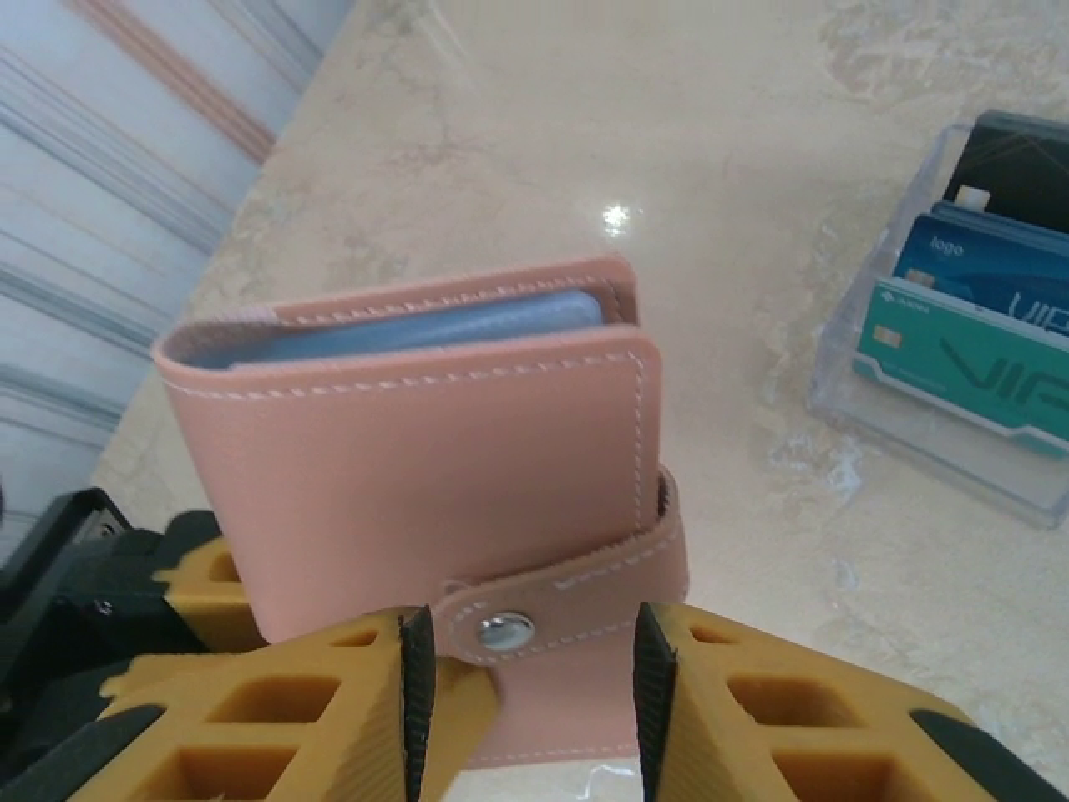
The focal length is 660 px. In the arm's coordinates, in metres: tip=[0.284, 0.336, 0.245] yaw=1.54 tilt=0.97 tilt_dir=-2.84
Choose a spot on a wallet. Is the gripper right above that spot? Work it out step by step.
Wallet: at (480, 480)
Spot straight below the gripper: (593, 645)
Offset right in the image ≈ -0.005 m
Offset up in the image ≈ 0.021 m
Image right, in the arm's axes = (cos(yaw), sin(yaw)) = (cos(1.54), sin(1.54)) = (0.031, 1.000)
Image up, in the arm's axes = (-sin(yaw), cos(yaw)) = (-1.000, 0.031)
Move = offset right * image right + offset up * image up = -0.005 * (0.031, 1.000) + 0.021 * (-1.000, 0.031) = (-0.021, -0.004) m
New position = tip + move = (0.284, 0.336) + (-0.021, -0.004) = (0.263, 0.332) m
Distance to move = sqrt((-0.021)^2 + (-0.004)^2) = 0.021 m
Lined up (within 0.02 m)? 0.021 >= 0.02, so no
